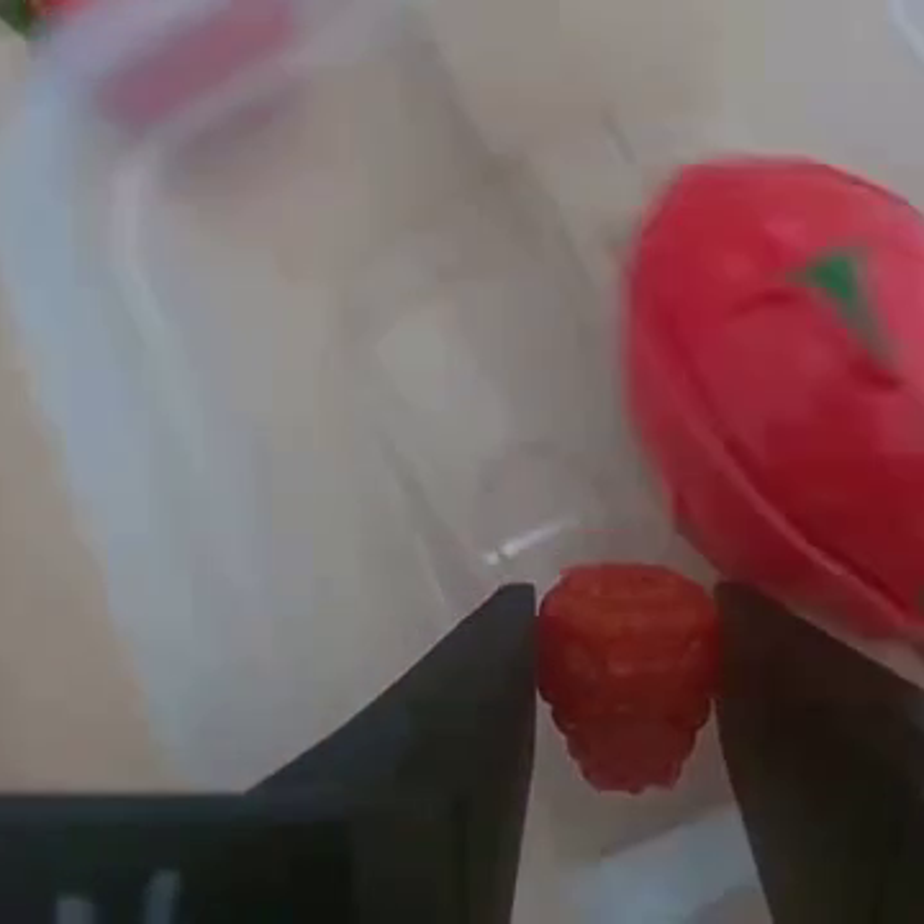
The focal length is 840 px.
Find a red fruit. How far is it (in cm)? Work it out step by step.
Position in the image: (624, 617)
Edge pixels: (627, 565), (627, 789)
Apparent span = 789 − 565 = 224 px
True span ≈ 2.7 cm
Depth = focal length × true span ÷ apparent span = 840 × 2.7 ÷ 224 = 10.1 cm
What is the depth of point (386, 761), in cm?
6.1
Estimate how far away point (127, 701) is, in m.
0.144
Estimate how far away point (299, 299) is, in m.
0.152
